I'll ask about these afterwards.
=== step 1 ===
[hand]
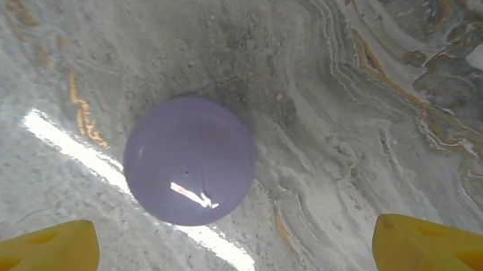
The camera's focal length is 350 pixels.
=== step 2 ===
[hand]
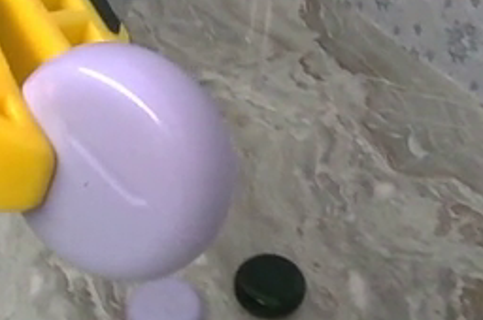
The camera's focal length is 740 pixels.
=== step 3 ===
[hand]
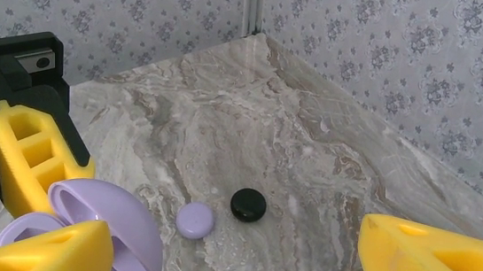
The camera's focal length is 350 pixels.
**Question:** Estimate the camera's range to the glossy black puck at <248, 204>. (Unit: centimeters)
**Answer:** 46.8cm

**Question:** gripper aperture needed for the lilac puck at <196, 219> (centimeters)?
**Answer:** 4.8cm

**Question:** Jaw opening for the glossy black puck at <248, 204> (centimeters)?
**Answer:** 4.9cm

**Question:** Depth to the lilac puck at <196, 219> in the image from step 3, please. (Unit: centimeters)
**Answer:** 44.8cm

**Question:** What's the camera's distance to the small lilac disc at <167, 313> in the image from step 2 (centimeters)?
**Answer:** 47.3cm

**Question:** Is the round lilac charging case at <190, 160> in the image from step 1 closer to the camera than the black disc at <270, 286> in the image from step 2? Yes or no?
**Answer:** yes

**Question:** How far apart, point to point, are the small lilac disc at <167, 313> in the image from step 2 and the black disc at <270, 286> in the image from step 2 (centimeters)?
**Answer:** 7.2cm

